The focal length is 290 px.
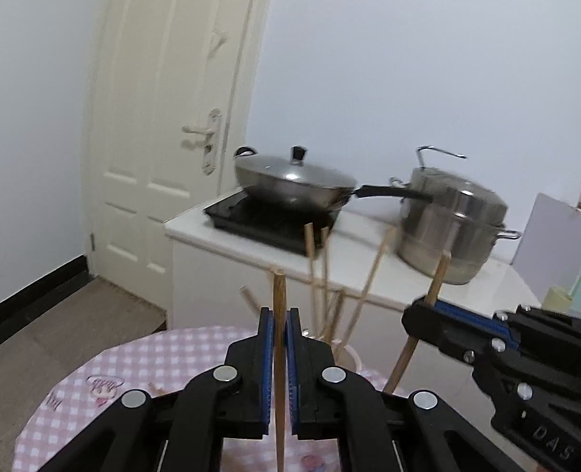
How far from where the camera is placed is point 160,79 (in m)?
1.020

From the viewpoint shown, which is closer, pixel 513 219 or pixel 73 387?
pixel 73 387

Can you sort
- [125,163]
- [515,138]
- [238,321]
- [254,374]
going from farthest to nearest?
[125,163] → [515,138] → [238,321] → [254,374]

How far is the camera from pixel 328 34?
32.19 inches

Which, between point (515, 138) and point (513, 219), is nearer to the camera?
point (515, 138)

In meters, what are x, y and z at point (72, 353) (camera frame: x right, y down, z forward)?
(-0.982, 0.528, 0.986)

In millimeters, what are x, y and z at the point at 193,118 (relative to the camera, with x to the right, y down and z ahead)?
(-374, -459, 1043)

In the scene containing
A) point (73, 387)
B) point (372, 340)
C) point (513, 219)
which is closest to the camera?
point (73, 387)

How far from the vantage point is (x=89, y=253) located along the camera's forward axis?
4.847ft

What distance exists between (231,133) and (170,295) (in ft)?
2.052

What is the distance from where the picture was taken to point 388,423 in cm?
6.2

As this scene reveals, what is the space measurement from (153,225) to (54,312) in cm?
77.1

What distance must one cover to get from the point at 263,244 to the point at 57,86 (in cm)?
134.9

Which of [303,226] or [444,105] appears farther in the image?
[444,105]

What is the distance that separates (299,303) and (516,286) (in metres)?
0.712

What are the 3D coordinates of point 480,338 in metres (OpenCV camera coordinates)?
(0.082, 0.043, 0.102)

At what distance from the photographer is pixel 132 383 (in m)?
0.322

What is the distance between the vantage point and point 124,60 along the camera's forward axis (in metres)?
1.026

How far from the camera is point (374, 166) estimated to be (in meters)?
0.936

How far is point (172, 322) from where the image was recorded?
72.7cm

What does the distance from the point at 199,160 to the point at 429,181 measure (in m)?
0.844

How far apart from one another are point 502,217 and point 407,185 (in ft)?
0.866

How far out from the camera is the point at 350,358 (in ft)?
1.064
